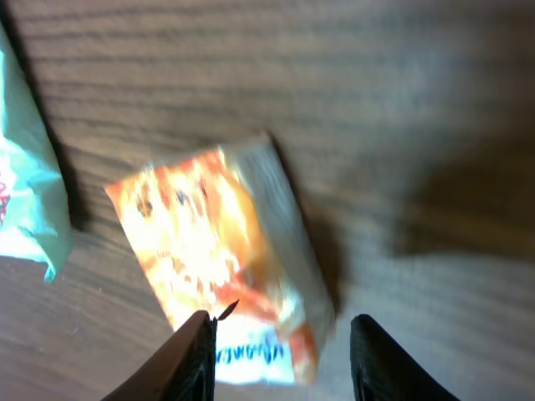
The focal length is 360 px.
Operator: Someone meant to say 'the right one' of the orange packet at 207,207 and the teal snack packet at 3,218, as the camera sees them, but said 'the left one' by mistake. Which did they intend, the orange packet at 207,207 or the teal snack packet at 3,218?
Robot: The orange packet
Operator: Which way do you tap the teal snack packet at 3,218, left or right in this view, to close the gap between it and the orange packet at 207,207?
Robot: Right
